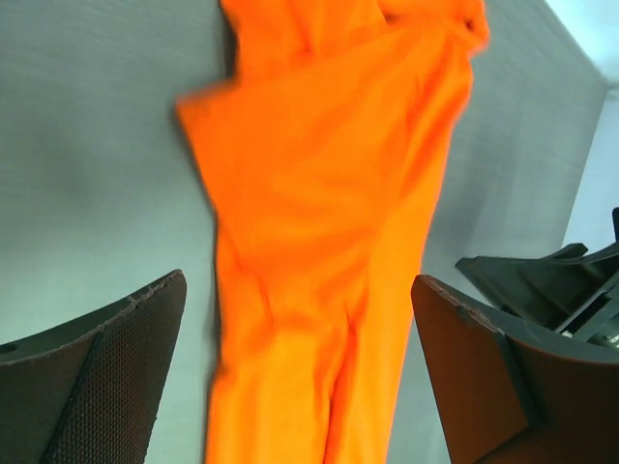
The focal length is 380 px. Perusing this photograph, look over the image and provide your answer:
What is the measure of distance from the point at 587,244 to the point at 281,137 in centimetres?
65.9

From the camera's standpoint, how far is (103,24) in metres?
0.166

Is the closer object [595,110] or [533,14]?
[533,14]

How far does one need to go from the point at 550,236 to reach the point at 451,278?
0.983 feet

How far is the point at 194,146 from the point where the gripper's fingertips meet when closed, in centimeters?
10.1

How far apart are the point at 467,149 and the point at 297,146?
0.225m

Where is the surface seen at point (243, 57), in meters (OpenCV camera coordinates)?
(-0.036, -0.095, 0.203)

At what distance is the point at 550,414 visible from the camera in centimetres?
6.7

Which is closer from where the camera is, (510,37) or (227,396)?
(227,396)

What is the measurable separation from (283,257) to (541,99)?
0.416 m

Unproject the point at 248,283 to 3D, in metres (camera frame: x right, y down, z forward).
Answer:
(-0.039, 0.031, 0.238)

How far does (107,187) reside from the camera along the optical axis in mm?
182

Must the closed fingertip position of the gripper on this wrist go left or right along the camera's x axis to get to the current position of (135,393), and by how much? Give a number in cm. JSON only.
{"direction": "left", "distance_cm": 4.5}

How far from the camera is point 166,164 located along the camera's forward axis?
0.649ft

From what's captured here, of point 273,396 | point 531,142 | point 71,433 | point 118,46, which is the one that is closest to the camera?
point 71,433

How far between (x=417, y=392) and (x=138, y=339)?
1.319 feet

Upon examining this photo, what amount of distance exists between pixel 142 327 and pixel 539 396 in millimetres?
98

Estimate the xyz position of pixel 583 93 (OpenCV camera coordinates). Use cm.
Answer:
(40.3, -20.8, 55.4)

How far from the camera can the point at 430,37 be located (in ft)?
0.965

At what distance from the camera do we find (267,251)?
9.45 inches

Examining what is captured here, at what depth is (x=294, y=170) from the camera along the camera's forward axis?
0.237 m

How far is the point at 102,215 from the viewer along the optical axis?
0.184 meters

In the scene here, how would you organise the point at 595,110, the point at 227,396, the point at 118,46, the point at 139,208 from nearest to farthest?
the point at 118,46, the point at 139,208, the point at 227,396, the point at 595,110

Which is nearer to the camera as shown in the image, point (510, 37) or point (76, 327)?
point (76, 327)

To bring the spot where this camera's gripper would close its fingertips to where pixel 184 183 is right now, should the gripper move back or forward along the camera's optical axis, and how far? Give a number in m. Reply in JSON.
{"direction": "forward", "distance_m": 0.057}

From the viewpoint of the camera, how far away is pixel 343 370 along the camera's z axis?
1.048 ft

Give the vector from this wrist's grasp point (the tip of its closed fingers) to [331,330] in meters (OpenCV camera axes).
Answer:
(0.019, 0.055, 0.140)
